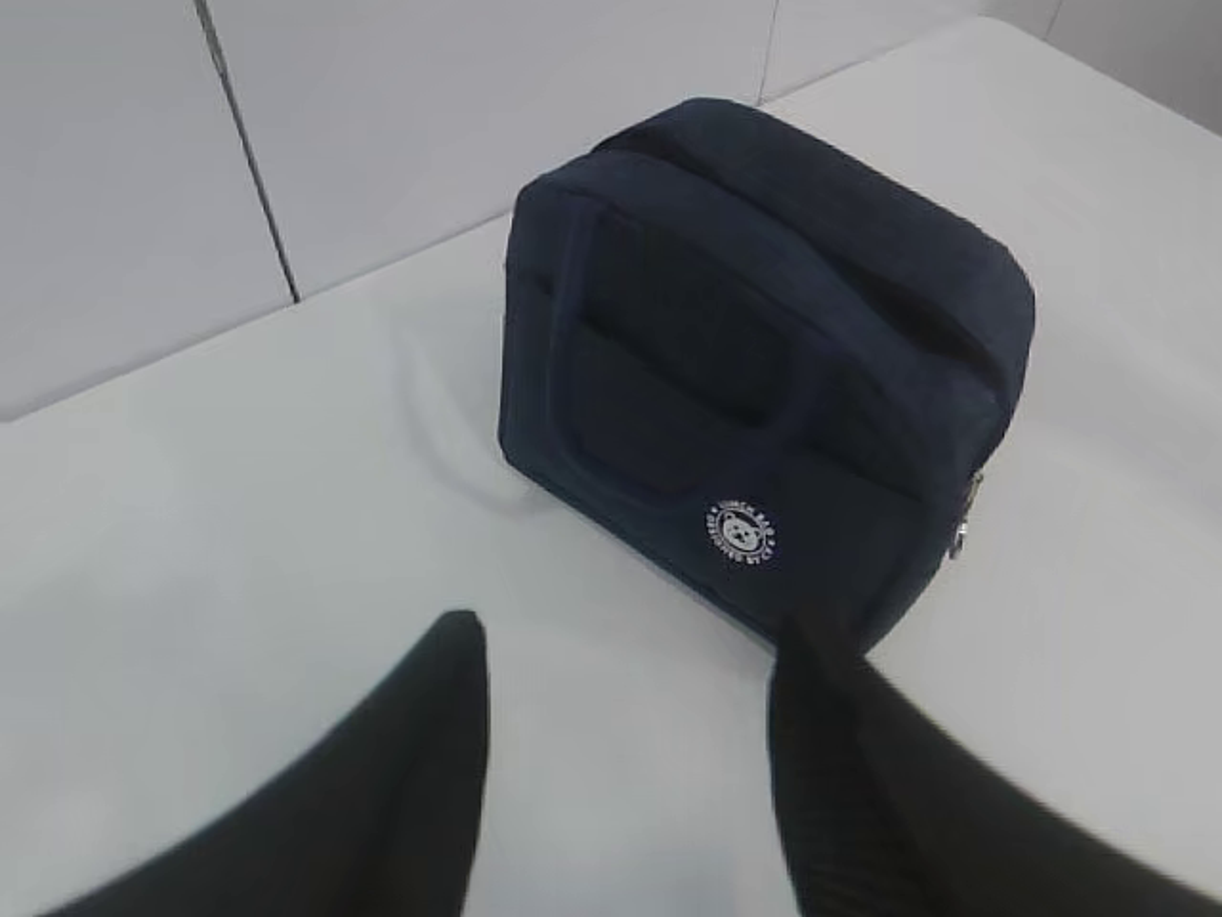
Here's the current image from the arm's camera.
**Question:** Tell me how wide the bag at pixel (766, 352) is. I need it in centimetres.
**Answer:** 21.6 centimetres

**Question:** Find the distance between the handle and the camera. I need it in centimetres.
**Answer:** 37.9 centimetres

